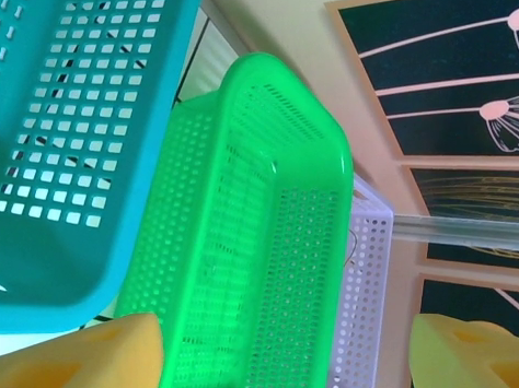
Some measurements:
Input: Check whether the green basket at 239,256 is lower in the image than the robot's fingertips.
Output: no
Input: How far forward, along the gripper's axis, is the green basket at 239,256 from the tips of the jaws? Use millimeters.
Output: 328
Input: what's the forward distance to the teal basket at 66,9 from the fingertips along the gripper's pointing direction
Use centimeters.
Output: 23.2
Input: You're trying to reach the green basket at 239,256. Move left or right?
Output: left
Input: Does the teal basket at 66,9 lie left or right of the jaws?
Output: left
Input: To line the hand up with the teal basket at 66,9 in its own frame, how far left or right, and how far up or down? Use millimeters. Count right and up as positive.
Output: -143, 45
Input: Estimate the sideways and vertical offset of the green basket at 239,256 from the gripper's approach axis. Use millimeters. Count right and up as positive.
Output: -48, -226
